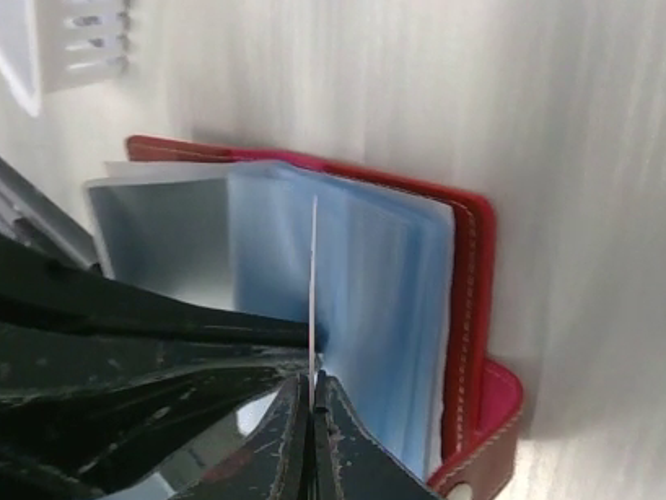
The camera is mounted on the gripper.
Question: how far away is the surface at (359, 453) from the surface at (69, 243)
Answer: 37.8 cm

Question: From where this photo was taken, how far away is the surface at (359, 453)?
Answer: 9.4 cm

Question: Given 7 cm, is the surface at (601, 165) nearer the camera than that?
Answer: nope

